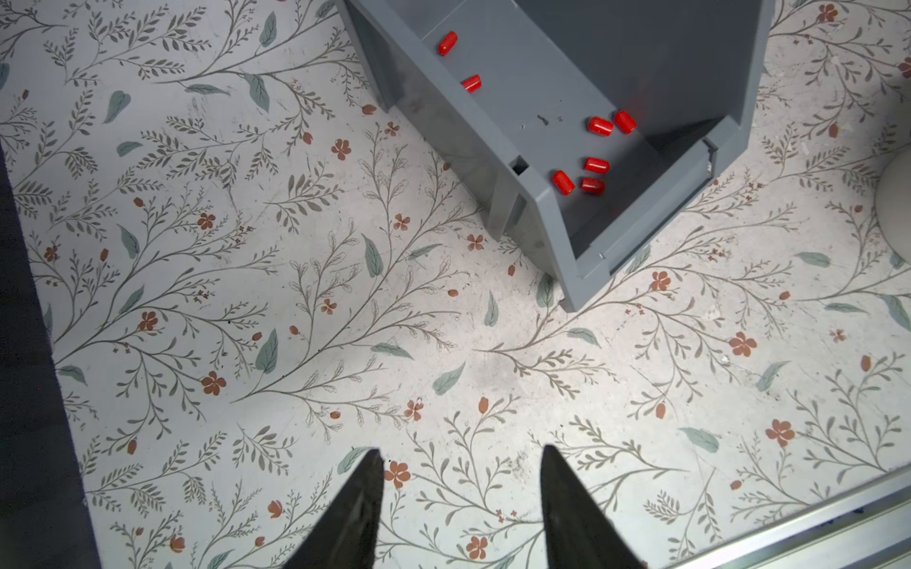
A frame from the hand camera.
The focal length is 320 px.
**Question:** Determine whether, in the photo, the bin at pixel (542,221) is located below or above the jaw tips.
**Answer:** above

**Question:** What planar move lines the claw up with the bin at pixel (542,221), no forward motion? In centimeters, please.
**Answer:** 4.1 right, then 4.4 up

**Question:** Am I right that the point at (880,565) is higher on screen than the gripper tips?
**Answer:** no

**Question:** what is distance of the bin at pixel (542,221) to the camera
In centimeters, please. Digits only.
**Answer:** 15.2

